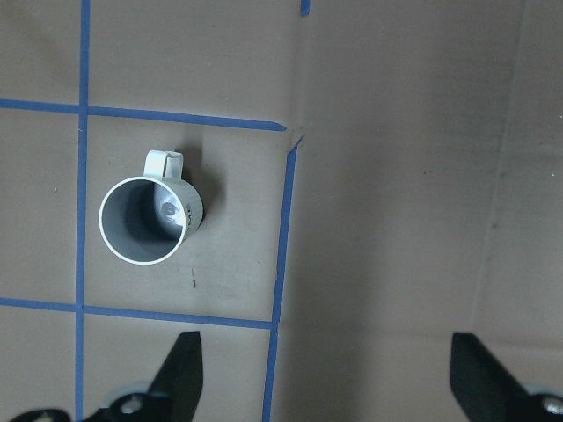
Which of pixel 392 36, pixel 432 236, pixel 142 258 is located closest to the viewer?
pixel 142 258

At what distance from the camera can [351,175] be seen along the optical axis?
47.4cm

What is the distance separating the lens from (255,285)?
1.623ft

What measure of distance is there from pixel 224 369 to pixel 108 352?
0.146 metres

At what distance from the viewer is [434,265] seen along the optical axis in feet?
1.600

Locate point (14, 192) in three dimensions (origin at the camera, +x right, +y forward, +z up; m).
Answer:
(-0.318, 0.481, 0.024)

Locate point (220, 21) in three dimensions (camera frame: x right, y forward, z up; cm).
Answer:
(-7.0, 45.1, 21.1)

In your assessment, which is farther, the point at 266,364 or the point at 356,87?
the point at 266,364

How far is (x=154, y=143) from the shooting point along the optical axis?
0.472 meters

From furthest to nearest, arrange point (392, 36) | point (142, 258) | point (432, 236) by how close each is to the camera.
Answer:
1. point (432, 236)
2. point (392, 36)
3. point (142, 258)

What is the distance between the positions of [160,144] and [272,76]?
0.150 metres

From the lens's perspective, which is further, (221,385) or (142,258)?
(221,385)

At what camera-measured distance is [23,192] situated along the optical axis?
1.578ft

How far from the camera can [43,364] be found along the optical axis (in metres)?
0.512

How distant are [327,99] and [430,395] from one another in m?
0.385

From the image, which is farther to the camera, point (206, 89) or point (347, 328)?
point (347, 328)

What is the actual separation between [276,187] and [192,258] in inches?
5.23

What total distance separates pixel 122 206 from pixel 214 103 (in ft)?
0.500

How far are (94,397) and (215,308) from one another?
198 millimetres

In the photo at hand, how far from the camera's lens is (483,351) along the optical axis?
5.11 inches

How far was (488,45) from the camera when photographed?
45.1 cm

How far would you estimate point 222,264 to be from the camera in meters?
0.492

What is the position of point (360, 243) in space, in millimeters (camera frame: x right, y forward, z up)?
(91, 486, -37)
